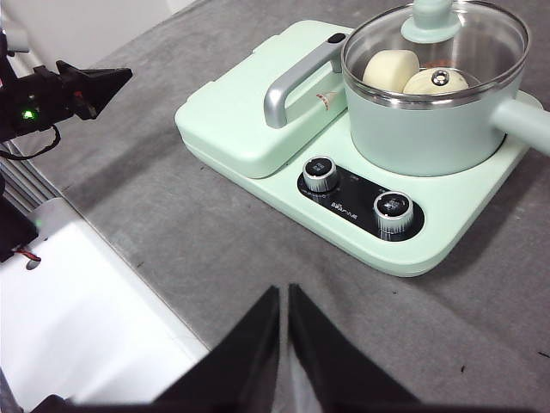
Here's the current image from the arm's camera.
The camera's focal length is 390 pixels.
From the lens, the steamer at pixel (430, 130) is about 32 centimetres away.
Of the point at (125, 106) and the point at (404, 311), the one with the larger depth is the point at (125, 106).
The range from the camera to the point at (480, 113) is 31 centimetres.
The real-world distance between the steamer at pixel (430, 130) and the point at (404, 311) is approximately 16 centimetres.
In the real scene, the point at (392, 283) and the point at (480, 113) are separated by 17 centimetres, point to point.
